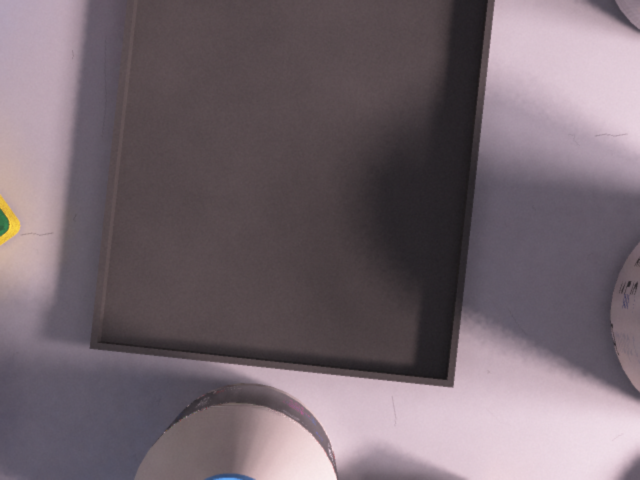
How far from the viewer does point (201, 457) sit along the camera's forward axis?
0.622m

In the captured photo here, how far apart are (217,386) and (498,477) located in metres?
0.099

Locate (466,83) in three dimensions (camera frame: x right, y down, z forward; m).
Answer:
(0.049, -0.052, 0.766)

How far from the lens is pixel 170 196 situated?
0.765 meters

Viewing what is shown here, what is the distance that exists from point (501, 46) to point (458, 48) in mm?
15

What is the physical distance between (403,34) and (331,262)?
0.261 ft

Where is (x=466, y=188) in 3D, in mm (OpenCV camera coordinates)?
(48, -17, 759)

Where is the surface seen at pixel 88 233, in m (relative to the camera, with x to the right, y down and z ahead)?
(-0.077, -0.002, 0.768)

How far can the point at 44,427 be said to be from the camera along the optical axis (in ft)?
2.517

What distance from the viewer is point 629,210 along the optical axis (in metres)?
0.768

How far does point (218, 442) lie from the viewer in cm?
62.7

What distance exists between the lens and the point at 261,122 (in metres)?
0.765

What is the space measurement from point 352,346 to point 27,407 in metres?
0.110

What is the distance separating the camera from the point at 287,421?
2.113 ft

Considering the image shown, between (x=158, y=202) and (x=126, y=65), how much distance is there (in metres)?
0.047

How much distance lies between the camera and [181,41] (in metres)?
0.765

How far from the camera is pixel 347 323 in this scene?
30.11 inches

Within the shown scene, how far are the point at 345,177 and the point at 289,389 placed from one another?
7.3 centimetres
